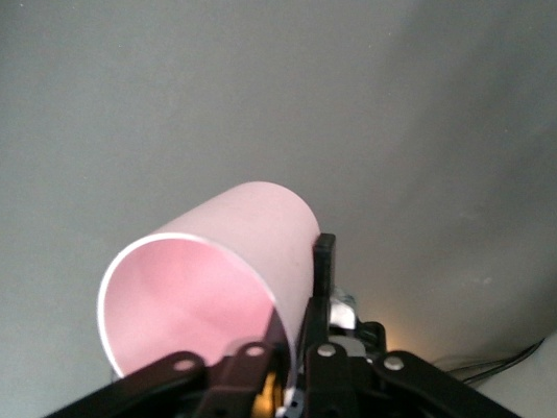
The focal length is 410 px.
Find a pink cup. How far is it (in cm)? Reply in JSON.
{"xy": [218, 281], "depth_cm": 19.5}
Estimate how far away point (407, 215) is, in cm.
61.1
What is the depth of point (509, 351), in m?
0.778
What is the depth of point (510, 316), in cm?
72.8
